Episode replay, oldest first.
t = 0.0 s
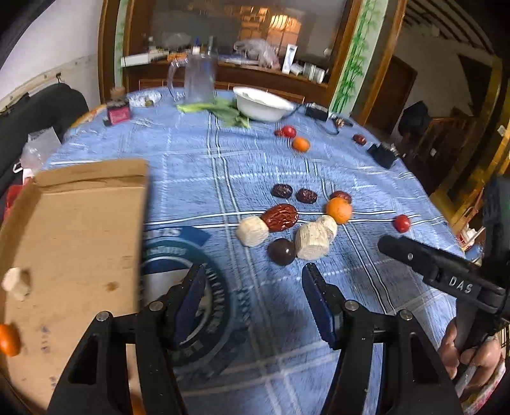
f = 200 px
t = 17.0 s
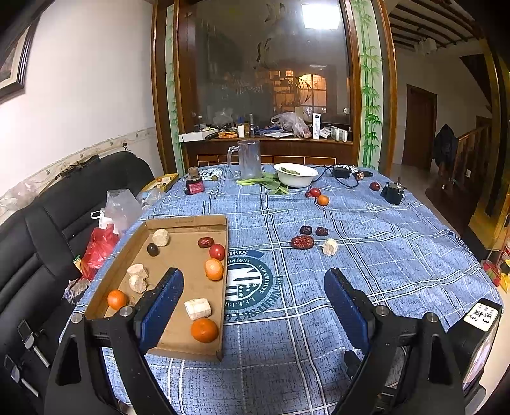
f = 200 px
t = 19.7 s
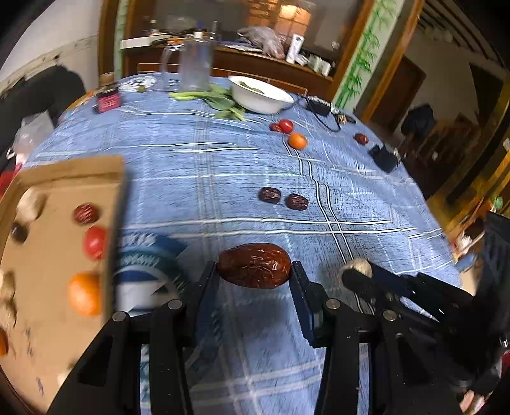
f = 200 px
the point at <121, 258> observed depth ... 0.147 m
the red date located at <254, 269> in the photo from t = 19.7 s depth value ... 0.107 m
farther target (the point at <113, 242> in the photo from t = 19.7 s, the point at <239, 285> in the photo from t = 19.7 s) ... The point at <113, 242> in the photo from t = 19.7 s
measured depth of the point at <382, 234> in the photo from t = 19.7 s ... 0.250 m
